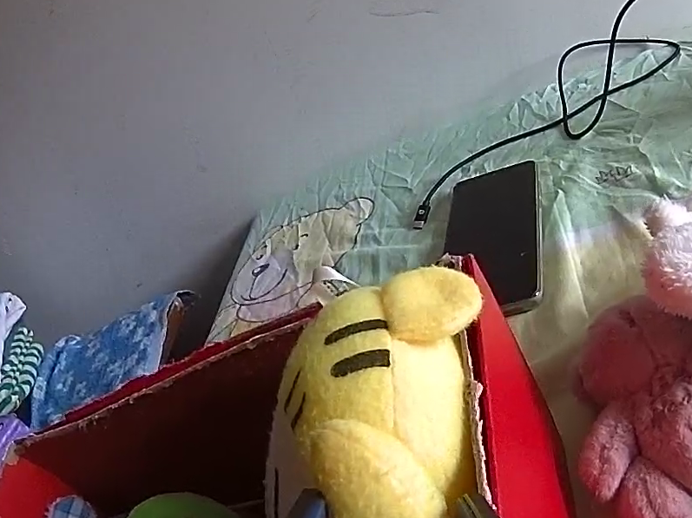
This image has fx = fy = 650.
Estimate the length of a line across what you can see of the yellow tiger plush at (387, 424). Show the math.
Actual size: about 5.9 cm
Edges: (275, 419), (469, 428)
Apparent size = sqrt((469 - 275)^2 + (428 - 419)^2) = 194 px
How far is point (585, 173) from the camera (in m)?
0.467
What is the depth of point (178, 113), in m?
0.635
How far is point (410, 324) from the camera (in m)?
0.188
